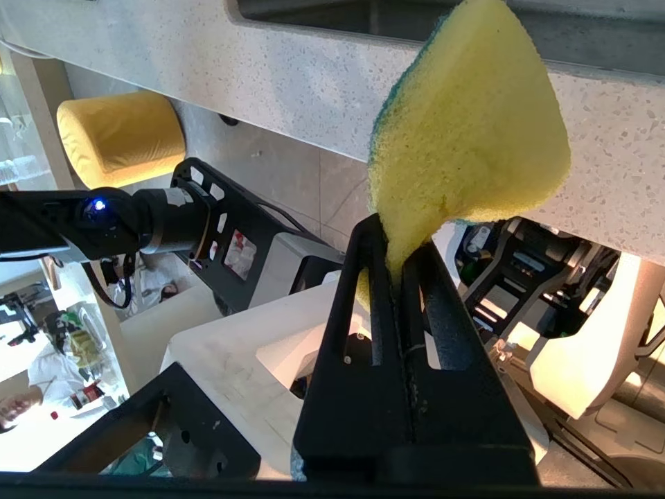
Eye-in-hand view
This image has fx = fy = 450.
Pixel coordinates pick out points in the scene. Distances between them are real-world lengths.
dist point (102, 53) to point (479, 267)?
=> Around 34.7 inches
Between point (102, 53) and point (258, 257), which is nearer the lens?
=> Point (258, 257)
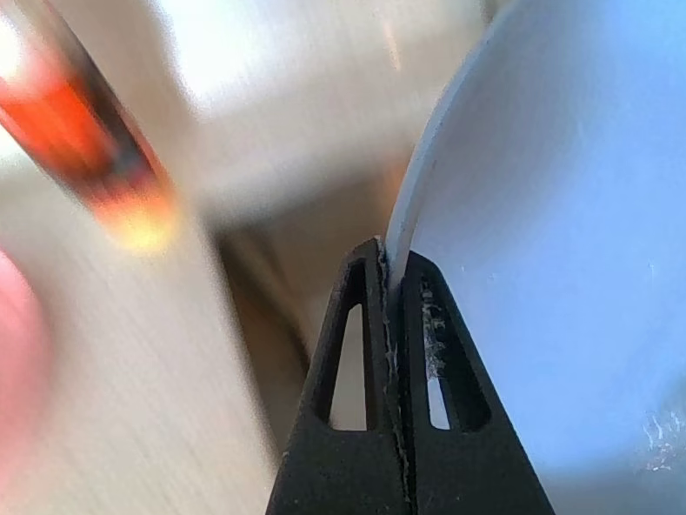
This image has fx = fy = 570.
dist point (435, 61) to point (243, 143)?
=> Around 6.1 inches
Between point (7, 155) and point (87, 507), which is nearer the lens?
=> Point (87, 507)
